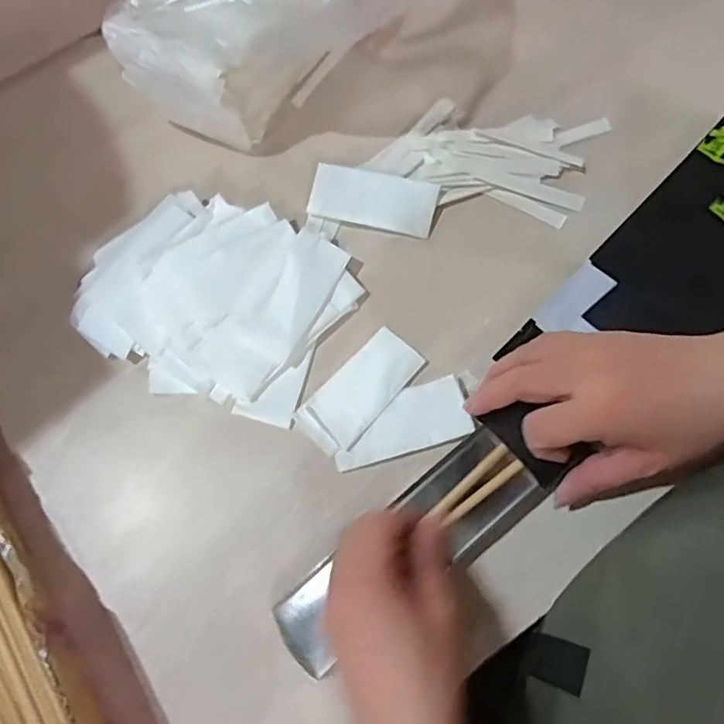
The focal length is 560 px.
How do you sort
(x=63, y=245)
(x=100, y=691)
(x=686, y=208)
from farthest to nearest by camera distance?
(x=63, y=245)
(x=686, y=208)
(x=100, y=691)

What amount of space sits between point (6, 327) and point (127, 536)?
0.193m

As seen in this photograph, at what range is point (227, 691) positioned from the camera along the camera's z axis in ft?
1.174

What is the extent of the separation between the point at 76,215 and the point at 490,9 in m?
0.403

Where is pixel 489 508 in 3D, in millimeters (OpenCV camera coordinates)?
(81, 93, 356)

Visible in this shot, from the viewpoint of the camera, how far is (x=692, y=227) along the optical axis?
40.1 centimetres

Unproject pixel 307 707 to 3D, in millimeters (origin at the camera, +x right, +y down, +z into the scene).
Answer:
(-34, 217, 353)

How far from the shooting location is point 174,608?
1.219 feet

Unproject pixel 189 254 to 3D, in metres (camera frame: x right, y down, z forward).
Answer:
(-0.128, -0.079, 0.414)

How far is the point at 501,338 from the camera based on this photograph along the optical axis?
0.424m

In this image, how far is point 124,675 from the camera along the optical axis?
38.0 cm

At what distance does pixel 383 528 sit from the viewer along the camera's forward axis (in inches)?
12.53

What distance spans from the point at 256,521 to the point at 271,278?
0.573 ft

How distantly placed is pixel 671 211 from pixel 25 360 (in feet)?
1.621

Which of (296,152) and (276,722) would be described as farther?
(296,152)

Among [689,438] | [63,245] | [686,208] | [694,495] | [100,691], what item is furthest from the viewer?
[63,245]

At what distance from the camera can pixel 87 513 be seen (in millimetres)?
398

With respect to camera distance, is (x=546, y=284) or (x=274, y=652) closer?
(x=274, y=652)

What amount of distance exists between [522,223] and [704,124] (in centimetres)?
18.0

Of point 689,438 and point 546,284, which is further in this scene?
point 546,284

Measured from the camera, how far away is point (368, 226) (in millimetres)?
443

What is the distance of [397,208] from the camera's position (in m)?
0.440

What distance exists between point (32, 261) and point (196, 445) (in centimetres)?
20.8
